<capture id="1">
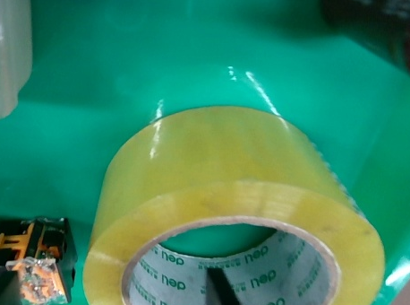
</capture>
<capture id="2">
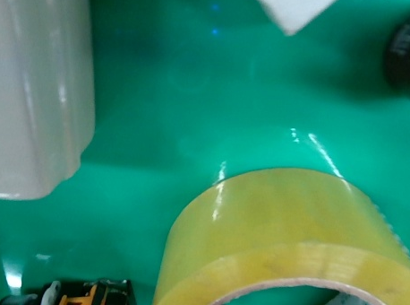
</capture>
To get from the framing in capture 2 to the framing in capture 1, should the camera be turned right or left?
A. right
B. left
A
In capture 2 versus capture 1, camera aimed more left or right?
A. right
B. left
B
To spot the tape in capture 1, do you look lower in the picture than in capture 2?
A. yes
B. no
B
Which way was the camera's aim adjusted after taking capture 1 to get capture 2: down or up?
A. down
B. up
B
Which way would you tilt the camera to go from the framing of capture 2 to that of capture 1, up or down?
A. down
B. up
A
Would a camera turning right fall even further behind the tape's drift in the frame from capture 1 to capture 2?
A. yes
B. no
B
